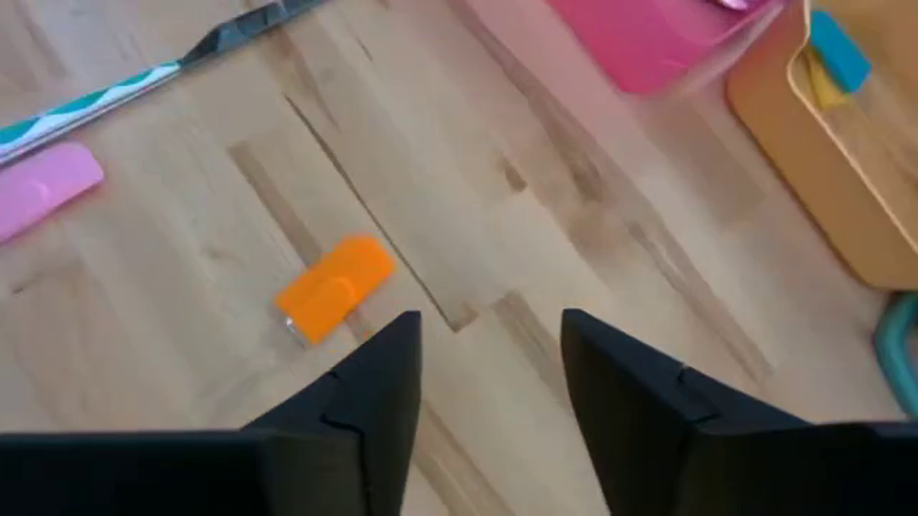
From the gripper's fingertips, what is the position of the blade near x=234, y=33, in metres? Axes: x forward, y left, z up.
(0.159, 0.139, 0.147)
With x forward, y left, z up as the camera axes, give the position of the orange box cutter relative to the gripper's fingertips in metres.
(0.132, 0.078, -0.001)
